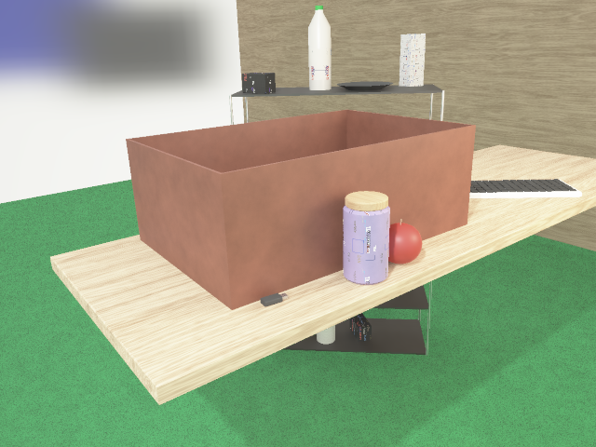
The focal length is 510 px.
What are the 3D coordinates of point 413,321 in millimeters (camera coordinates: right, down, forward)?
(560, 479, 2473)

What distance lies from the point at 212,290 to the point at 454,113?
11.008 ft

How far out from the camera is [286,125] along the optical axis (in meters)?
1.251

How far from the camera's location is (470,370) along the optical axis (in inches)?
83.14

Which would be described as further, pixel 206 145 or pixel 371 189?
pixel 206 145

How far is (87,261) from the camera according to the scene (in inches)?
39.40

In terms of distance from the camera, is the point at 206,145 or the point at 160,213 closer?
the point at 160,213

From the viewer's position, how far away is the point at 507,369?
6.923 ft

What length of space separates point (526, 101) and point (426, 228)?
107.73 inches

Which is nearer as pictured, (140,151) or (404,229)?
(404,229)

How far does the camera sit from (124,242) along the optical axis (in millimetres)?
1090

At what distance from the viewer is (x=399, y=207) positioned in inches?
38.44

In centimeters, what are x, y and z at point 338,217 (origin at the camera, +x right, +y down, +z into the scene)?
(7.1, -1.1, 88.6)

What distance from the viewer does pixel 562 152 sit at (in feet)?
10.631

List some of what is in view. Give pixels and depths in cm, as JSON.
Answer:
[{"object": "jar", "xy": [366, 237], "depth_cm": 83.0}]

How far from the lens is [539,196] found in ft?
4.247

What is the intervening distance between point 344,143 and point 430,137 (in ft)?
1.390

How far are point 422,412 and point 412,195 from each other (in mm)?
1194
